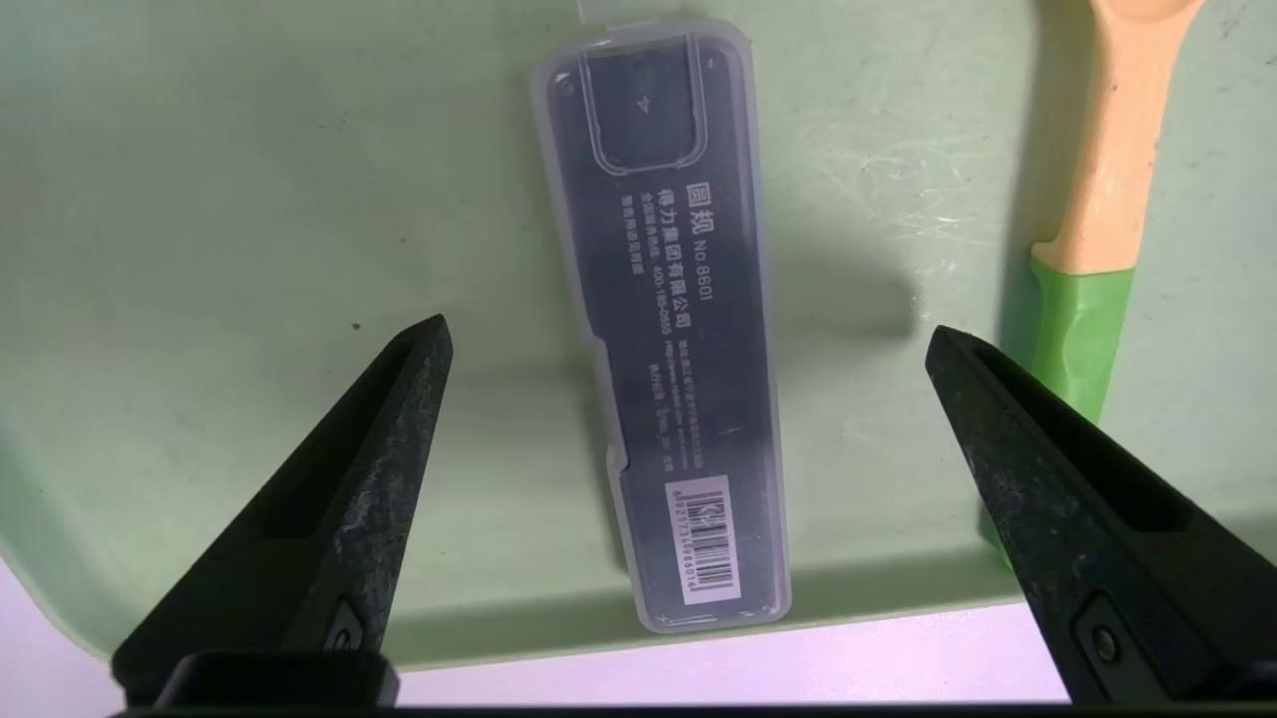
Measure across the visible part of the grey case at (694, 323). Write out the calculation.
Actual size: about 3.2 cm
Endpoints: (589, 334), (767, 317)
Size in pixels = sqrt((767 - 589)^2 + (334 - 317)^2) = 179 px
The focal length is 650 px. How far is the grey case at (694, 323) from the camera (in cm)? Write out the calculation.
Distance = focal length * actual size / size in pixels = 650 * 3.2 / 179 = 11.6 cm
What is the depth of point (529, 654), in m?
0.16
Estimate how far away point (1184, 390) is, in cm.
14.1
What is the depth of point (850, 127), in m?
0.12
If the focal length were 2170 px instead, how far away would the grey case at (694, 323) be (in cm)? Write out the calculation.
Distance = focal length * actual size / size in pixels = 2170 * 3.2 / 179 = 38.8 cm
